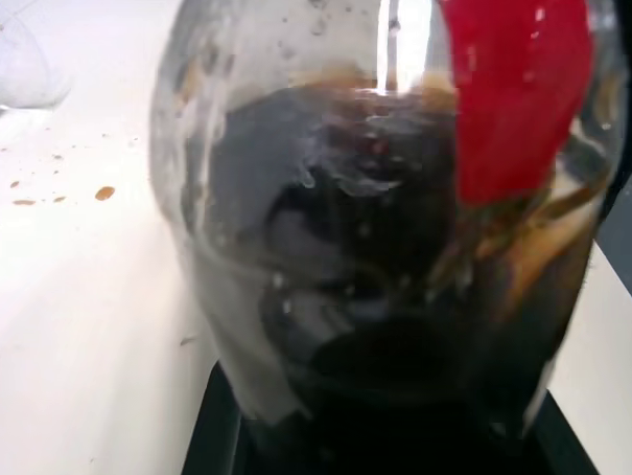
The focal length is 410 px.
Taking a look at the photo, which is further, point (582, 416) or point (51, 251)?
point (51, 251)

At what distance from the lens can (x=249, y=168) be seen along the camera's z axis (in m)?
0.12

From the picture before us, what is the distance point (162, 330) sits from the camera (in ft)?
0.49

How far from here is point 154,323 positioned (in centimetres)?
15.1

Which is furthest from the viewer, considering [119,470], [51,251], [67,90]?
[67,90]

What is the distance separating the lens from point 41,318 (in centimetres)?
15.3

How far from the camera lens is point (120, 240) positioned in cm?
18.2

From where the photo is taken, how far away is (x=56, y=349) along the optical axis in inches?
5.66

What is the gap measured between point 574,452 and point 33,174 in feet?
0.83

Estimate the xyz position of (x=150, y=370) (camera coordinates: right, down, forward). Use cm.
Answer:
(-5.6, 4.5, 13.8)

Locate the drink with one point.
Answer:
[404, 301]

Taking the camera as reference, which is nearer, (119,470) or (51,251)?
(119,470)

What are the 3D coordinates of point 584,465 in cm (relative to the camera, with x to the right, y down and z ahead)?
(4.2, 3.5, 6.2)

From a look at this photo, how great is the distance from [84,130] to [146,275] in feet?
0.43

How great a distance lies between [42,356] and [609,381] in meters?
0.19

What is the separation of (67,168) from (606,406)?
259 mm

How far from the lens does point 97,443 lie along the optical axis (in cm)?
12.2

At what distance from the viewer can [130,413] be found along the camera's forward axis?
12.8 cm
